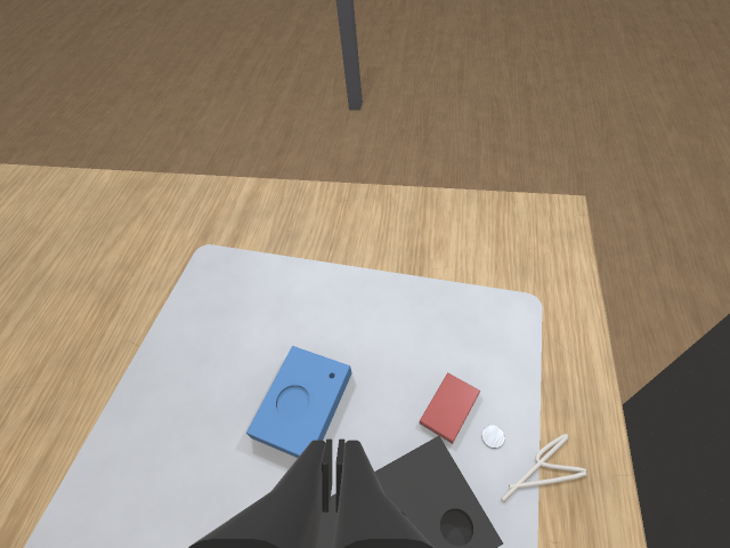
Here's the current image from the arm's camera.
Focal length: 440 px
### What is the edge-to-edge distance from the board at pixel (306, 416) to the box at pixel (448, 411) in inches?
3

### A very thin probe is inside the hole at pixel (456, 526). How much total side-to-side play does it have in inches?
1

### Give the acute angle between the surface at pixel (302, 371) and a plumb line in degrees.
90

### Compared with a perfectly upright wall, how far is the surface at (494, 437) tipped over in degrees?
90

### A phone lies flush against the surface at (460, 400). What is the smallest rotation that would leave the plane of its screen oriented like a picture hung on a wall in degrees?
90

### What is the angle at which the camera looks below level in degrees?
54

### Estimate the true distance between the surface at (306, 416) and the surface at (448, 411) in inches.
5

